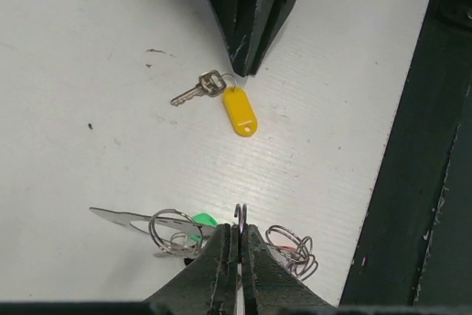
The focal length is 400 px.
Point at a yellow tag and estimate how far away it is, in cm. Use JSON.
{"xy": [235, 99], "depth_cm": 36.3}
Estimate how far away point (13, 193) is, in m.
0.33
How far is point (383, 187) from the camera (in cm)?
36.3
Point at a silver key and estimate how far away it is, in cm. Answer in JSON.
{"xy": [211, 85], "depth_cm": 36.9}
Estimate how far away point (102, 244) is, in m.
0.33
